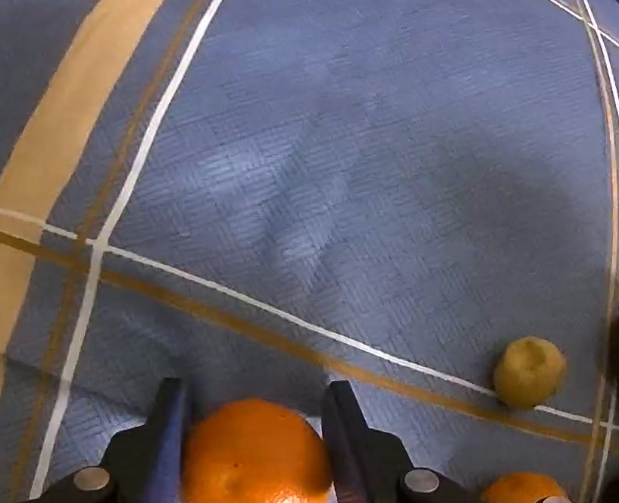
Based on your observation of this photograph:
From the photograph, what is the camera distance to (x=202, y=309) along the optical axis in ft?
0.436

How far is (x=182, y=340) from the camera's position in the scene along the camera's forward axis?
12.9 cm

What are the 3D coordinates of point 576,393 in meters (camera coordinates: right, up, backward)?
(0.106, -0.053, -0.154)

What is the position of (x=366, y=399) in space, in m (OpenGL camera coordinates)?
(0.018, -0.045, -0.136)

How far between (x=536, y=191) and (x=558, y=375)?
0.248 ft

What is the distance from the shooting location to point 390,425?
136mm

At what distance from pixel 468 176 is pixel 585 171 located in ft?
0.228

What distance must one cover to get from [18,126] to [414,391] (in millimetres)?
161

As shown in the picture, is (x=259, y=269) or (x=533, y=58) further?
(x=533, y=58)

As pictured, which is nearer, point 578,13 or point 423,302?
point 423,302

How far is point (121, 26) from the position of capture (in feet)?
0.509

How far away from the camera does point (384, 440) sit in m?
0.088

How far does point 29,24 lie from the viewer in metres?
0.148

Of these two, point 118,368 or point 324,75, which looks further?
point 324,75

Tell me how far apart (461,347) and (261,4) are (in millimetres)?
152

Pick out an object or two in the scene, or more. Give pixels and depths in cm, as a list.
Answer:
- counter (319,130): 15.9 cm

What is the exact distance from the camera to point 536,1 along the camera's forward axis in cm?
21.8

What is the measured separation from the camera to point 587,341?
16.1cm
